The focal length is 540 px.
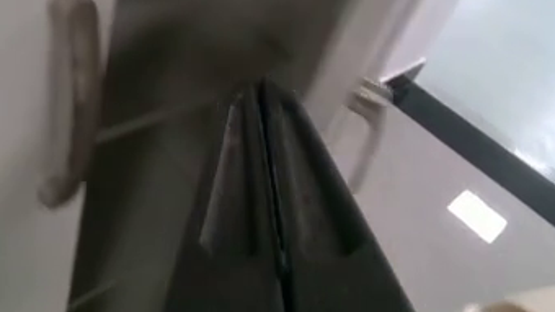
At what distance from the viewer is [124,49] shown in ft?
1.335

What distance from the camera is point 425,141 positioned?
60.82 inches

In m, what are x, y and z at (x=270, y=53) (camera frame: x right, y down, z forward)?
(-0.007, -0.089, 0.462)

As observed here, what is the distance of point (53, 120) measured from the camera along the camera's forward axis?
0.627 feet

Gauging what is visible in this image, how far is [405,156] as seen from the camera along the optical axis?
1475 mm

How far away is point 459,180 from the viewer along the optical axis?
1.494 m

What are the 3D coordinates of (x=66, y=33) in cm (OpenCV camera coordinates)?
(-6.9, -4.0, 16.5)

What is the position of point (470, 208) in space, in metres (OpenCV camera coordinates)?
(0.487, 0.130, 1.439)

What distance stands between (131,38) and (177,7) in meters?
0.067

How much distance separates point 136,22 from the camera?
0.433m

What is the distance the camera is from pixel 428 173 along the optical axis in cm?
146.1

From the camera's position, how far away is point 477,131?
1.668 metres

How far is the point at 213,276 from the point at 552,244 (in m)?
1.577

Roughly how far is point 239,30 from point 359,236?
41.2cm

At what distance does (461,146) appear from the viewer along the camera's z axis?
1600 millimetres

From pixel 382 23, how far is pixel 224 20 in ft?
0.486
